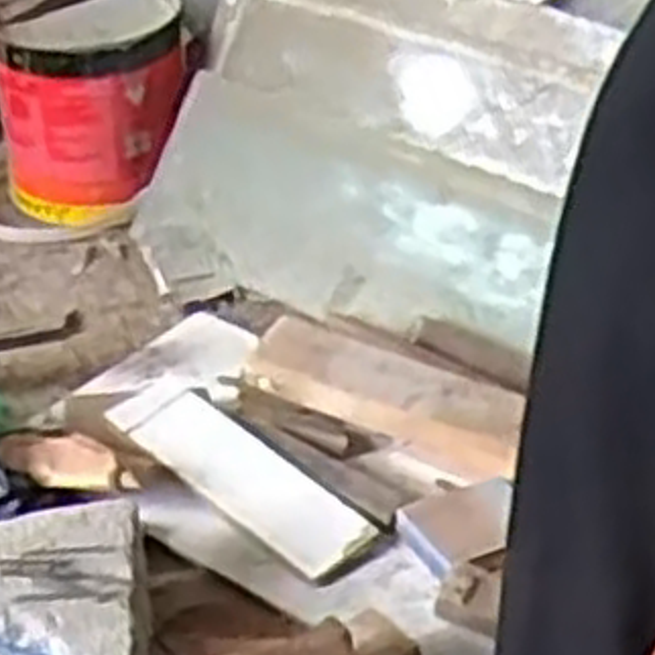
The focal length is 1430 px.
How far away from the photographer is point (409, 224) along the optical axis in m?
1.035

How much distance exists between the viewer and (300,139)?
1.066 m

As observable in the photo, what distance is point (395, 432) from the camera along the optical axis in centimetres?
89.0

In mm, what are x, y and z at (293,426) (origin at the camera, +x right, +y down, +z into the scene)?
(-21, 63, 907)

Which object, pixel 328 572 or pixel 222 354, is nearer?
pixel 328 572

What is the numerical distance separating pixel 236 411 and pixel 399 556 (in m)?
0.149

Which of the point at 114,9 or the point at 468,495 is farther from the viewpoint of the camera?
the point at 114,9

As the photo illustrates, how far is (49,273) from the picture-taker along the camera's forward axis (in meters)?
1.080

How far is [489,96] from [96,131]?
293 mm

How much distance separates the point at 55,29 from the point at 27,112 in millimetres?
66

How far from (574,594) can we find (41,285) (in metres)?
0.709

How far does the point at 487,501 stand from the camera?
0.867 meters

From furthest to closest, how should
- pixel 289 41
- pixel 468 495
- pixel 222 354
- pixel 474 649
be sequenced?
pixel 289 41 → pixel 222 354 → pixel 468 495 → pixel 474 649

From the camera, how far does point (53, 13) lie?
3.630 feet

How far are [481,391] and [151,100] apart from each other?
380 millimetres

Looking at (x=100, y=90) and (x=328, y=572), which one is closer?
(x=328, y=572)

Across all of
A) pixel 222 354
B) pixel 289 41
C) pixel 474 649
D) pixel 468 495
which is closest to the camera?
pixel 474 649

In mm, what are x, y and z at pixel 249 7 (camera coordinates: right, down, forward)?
(-60, -243, 1105)

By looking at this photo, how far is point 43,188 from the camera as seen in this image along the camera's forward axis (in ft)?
3.758

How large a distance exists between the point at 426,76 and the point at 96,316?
0.293m

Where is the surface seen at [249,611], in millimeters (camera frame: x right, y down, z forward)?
(-44, 162, 805)

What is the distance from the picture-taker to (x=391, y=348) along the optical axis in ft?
3.010

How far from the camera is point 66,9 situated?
1.100 meters
